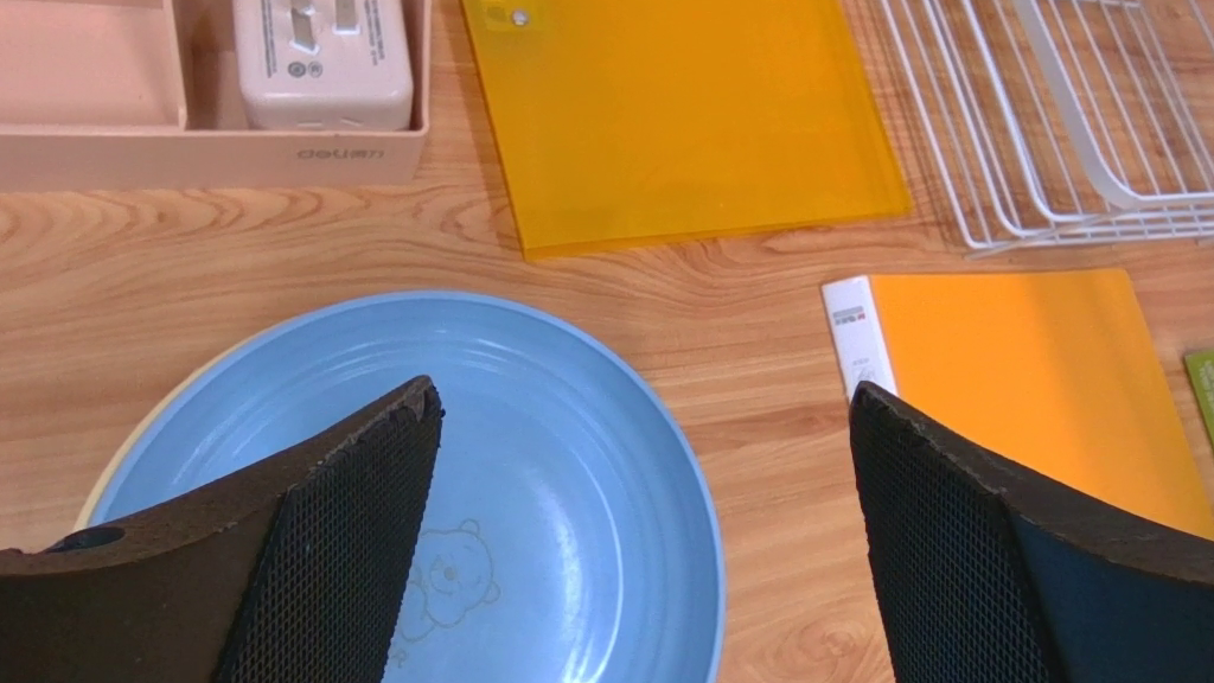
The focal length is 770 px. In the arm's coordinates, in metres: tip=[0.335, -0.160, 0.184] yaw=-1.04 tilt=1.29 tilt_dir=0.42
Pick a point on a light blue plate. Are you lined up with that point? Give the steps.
Light blue plate: at (564, 601)
Where the gripper would land if lowered straight down: (482, 505)
Error right in the picture: about 0.034 m
Error up in the picture: about -0.033 m
Picture right, in the arm's axes = (cos(yaw), sin(yaw)) = (cos(-1.04), sin(-1.04)) = (0.506, -0.862)
Picture up, in the arm's axes = (-sin(yaw), cos(yaw)) = (0.862, 0.506)
Move = error right * picture right + error up * picture up = 0.034 * (0.506, -0.862) + (-0.033) * (0.862, 0.506) = (-0.011, -0.046) m
Goal = tip + move = (0.335, -0.160) + (-0.011, -0.046) = (0.324, -0.206) m
Length of the move = sqrt((-0.011)^2 + (-0.046)^2) = 0.047 m
Lined up (within 0.02 m)? 0.047 >= 0.02, so no
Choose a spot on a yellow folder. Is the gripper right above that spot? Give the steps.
Yellow folder: at (685, 109)
Where the gripper would land if lowered straight down: (482, 505)
Error right in the picture: about 0.083 m
Error up in the picture: about 0.201 m
Picture right, in the arm's axes = (cos(yaw), sin(yaw)) = (cos(-1.04), sin(-1.04)) = (0.506, -0.862)
Picture up, in the arm's axes = (-sin(yaw), cos(yaw)) = (0.862, 0.506)
Move = error right * picture right + error up * picture up = 0.083 * (0.506, -0.862) + 0.201 * (0.862, 0.506) = (0.215, 0.030) m
Goal = tip + move = (0.335, -0.160) + (0.215, 0.030) = (0.550, -0.130) m
Length of the move = sqrt(0.215^2 + 0.030^2) = 0.217 m
Lined up (within 0.02 m)? 0.217 >= 0.02, so no
